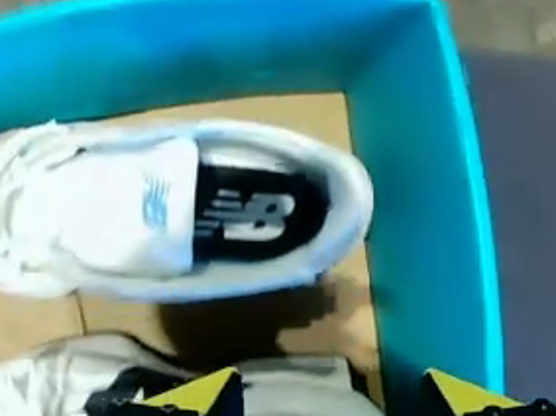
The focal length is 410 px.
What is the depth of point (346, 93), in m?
0.294
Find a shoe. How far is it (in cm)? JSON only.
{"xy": [195, 210], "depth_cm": 18.5}
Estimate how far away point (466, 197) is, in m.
0.178
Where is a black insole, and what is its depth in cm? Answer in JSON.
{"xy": [256, 214], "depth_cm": 19.4}
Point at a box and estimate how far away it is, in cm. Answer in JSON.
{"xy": [112, 53], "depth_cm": 17.5}
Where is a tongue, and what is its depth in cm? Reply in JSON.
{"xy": [116, 208], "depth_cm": 16.4}
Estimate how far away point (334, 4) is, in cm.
17.2
